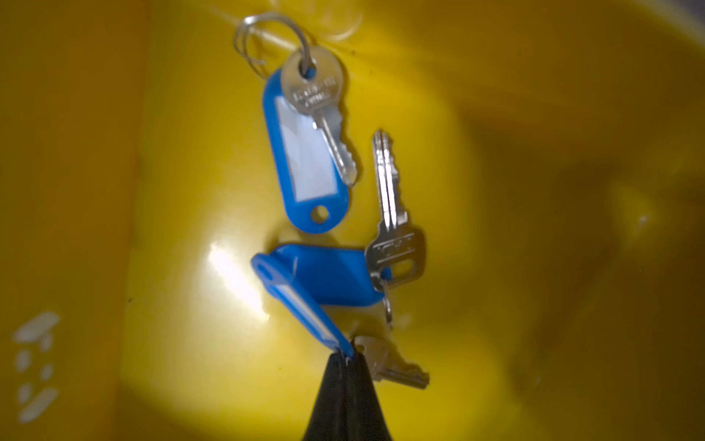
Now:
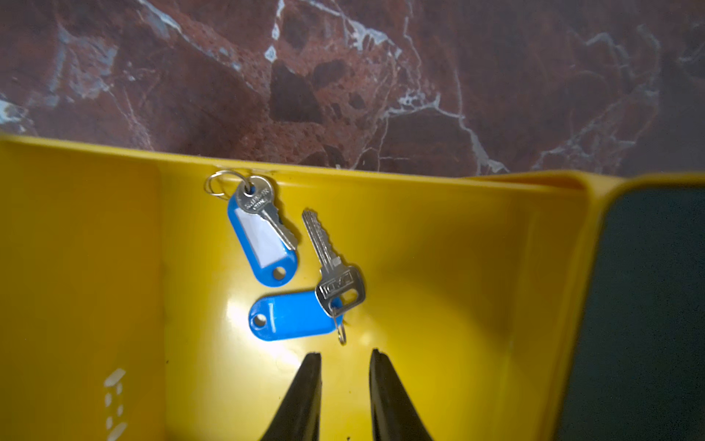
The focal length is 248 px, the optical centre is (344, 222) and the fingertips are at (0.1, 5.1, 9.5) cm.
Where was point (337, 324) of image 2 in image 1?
[380, 298]
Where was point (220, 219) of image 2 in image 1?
[245, 104]
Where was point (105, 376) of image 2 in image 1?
[20, 324]
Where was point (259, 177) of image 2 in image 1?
[327, 53]
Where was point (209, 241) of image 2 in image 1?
[218, 134]
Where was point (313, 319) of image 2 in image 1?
[351, 287]
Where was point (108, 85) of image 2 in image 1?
out of view
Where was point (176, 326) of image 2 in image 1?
[148, 254]
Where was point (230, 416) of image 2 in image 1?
[210, 381]
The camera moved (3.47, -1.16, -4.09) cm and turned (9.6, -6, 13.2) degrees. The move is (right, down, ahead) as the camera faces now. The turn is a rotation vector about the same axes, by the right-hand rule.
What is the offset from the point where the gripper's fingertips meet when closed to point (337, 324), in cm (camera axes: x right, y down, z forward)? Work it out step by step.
Same point in image 1: (380, 298)
Lens distortion: small
With the camera's turn undone = (380, 298) rotated by (-9.6, 6, -13.2) degrees = (433, 334)
Disparity in x = 433 − 337 = 96 px
Pixels from centre = 433 − 344 = 89 px
Depth = (focal length × move right − pixels from centre × move ahead) / disparity = (248 × 3.47 − 89 × (-4.09)) / 96 = (860.56 − (-364.01)) / 96 = 1224.57 / 96 = 12.8 cm
Right of the camera ≈ -0.3 cm
Down from the camera ≈ 4.9 cm
Offset = (right, down, depth) − fingertips = (-0.3, 4.9, 12.8) − (0.1, 5.1, 9.5) = (-0.4, -0.2, 3.3) cm
Is that point where the fingertips would close? no
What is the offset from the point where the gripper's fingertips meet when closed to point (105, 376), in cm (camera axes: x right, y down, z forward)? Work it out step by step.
Same point in image 1: (20, 324)
Lens distortion: small, but non-square pixels can throw off triangulation
Depth ≈ 9.3 cm
Right of the camera ≈ -9.0 cm
Down from the camera ≈ 5.4 cm
Offset = (right, down, depth) − fingertips = (-9.0, 5.4, 9.3) − (0.1, 5.1, 9.5) = (-9.1, 0.3, -0.2) cm
Is that point where the fingertips would close? no
